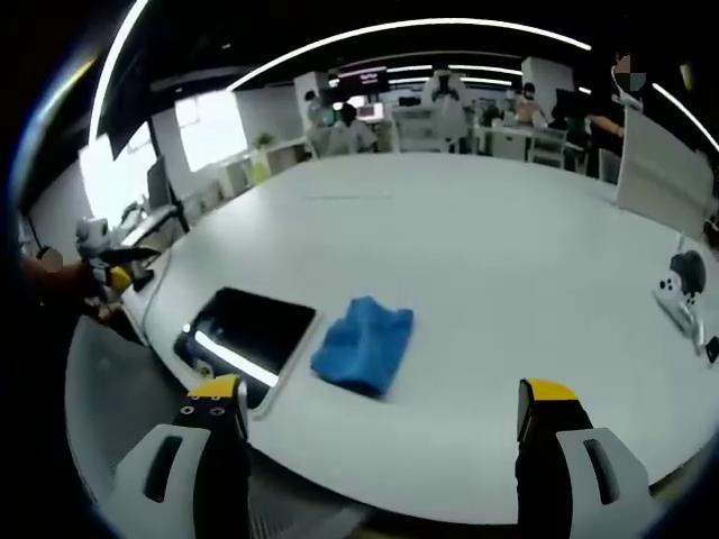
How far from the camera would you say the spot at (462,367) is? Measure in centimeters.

Around 21.7 cm.

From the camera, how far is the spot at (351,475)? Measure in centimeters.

Around 14.7 cm.

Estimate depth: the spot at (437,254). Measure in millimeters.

Around 372 mm.

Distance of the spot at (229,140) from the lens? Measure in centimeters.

Around 417.2 cm.

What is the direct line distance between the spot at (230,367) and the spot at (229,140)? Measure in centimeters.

Around 597.2 cm.

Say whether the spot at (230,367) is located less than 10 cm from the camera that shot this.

No.

